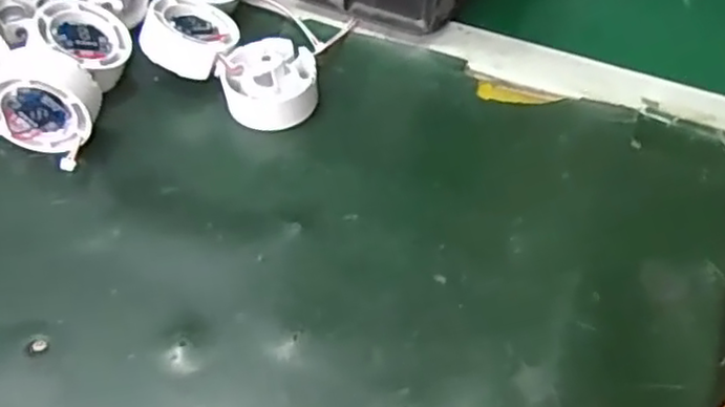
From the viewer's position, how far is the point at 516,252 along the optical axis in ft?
1.202

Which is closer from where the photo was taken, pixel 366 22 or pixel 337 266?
pixel 337 266

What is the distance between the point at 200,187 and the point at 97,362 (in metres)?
0.107

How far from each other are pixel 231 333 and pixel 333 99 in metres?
0.169

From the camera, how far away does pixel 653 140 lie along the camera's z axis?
412mm

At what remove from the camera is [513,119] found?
0.431 m

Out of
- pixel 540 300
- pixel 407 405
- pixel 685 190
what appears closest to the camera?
pixel 407 405

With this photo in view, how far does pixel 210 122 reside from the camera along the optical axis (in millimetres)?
422

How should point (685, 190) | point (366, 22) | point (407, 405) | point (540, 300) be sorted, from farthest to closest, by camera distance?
point (366, 22), point (685, 190), point (540, 300), point (407, 405)

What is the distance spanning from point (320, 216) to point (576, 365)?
0.147 meters

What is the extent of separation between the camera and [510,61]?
46.7 cm

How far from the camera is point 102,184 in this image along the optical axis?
1.287 ft

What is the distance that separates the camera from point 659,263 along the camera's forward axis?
360 mm

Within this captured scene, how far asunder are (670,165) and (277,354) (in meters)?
0.243

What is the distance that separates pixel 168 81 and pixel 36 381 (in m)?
0.198

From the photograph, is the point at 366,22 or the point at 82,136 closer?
the point at 82,136

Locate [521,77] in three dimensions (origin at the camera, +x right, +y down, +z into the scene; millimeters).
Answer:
(103, -81, 459)

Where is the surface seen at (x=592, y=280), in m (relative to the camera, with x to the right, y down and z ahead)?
(0.112, 0.037, 0.351)

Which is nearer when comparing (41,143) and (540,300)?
(540,300)

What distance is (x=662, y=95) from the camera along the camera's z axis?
0.450 meters

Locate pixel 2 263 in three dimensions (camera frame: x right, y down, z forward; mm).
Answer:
(-174, 29, 355)

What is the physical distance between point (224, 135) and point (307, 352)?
0.149 metres

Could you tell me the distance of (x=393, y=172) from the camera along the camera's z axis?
40.5cm
